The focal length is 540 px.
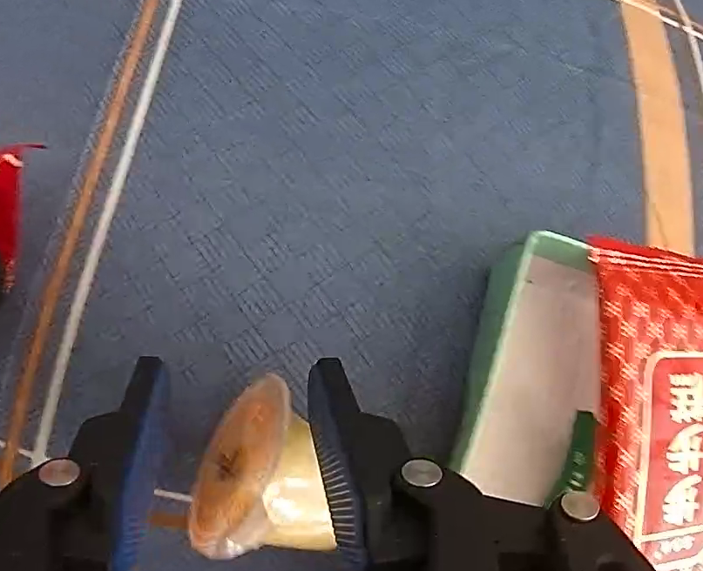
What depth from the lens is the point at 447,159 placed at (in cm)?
17.3

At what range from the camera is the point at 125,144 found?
15.9 cm

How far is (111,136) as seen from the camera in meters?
0.158

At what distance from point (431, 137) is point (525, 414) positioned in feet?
0.307

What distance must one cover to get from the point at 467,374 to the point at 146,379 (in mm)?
95

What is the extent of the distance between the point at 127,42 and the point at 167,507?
6.23 inches

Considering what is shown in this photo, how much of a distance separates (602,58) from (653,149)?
43 mm

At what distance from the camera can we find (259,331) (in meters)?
0.152

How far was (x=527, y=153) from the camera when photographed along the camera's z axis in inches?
7.01

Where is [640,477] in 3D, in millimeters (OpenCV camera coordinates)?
(79, 51, 121)

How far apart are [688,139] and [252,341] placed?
0.645ft

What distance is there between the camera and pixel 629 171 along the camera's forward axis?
184 mm

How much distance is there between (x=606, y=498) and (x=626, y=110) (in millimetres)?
147

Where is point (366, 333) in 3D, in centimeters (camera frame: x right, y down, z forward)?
(0.5, 1.4, 15.6)

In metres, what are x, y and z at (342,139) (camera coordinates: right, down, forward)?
(-0.002, -0.047, 0.169)

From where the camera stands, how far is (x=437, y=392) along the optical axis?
0.156 metres

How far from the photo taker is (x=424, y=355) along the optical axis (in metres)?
0.157

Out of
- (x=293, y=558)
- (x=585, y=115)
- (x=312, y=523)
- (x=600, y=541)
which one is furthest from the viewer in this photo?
(x=585, y=115)

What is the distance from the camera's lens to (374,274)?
160 mm

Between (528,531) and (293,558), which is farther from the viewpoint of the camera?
(293,558)

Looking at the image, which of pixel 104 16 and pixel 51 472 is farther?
pixel 104 16

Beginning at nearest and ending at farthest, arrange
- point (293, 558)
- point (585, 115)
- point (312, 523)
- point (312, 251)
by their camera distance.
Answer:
1. point (312, 523)
2. point (293, 558)
3. point (312, 251)
4. point (585, 115)

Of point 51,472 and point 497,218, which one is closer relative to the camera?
point 51,472
